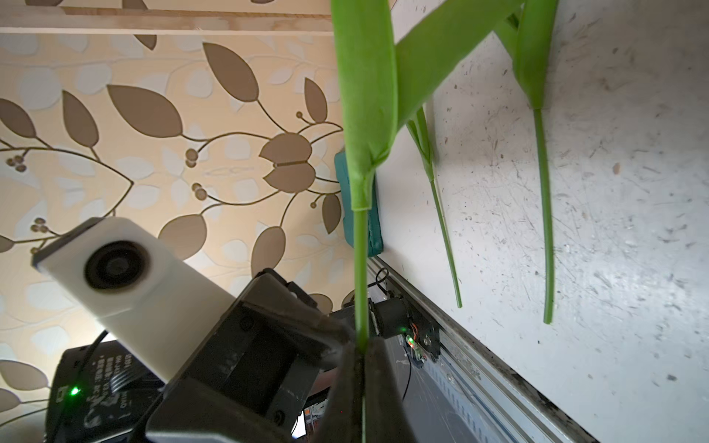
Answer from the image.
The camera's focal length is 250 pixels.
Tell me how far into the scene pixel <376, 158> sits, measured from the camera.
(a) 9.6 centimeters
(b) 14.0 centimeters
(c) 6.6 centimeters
a
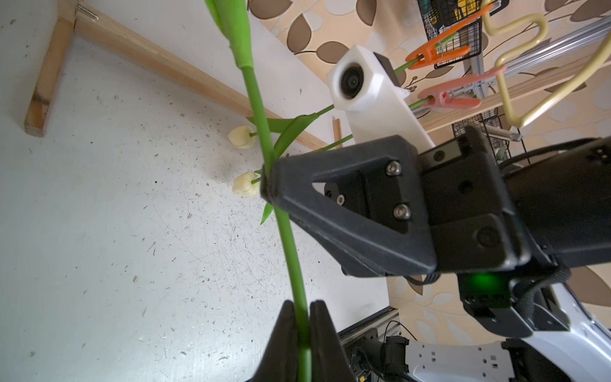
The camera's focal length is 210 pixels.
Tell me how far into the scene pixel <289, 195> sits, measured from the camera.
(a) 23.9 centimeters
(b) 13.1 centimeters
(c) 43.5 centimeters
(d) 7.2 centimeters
d
